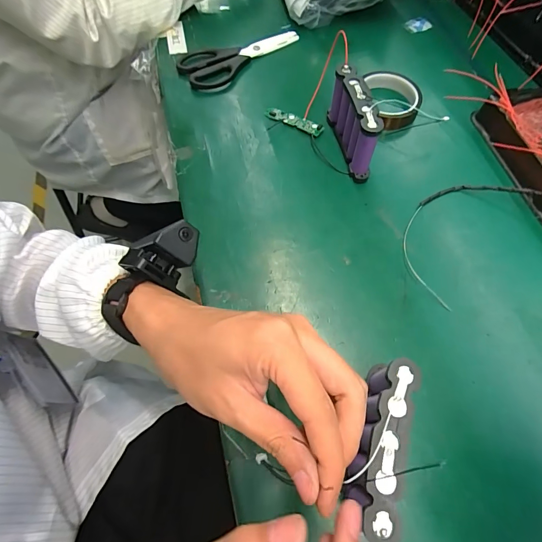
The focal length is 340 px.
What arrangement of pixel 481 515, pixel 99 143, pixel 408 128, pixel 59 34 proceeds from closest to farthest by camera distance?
1. pixel 481 515
2. pixel 408 128
3. pixel 59 34
4. pixel 99 143

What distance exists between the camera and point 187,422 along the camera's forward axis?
0.383m

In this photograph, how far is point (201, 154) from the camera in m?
0.424

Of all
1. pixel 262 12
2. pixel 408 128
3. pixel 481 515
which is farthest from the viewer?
pixel 262 12

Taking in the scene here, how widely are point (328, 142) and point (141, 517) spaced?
44.7cm

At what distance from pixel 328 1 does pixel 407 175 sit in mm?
327

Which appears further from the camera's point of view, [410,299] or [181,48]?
[181,48]

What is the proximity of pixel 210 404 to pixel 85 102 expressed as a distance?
2.274ft

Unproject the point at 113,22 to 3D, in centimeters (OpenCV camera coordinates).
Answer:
(-21.9, -35.2, 48.2)

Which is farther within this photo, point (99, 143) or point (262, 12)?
point (99, 143)

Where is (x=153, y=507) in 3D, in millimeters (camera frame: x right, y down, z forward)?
(-106, 218, 346)

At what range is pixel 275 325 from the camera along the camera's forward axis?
18.1 cm

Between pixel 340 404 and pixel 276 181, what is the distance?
29.3 centimetres

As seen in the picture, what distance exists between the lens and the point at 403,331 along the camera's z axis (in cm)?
32.2

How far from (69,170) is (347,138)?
678mm

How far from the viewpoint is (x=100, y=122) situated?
2.309 feet

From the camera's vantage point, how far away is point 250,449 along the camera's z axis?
292 mm

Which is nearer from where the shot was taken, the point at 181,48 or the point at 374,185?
the point at 374,185

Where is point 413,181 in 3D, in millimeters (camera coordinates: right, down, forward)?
(189, -120, 422)

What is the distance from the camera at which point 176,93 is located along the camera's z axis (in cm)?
48.0

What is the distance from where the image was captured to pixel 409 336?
320 mm

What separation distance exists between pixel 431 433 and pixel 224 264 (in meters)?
0.250

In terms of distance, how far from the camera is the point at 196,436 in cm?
37.7
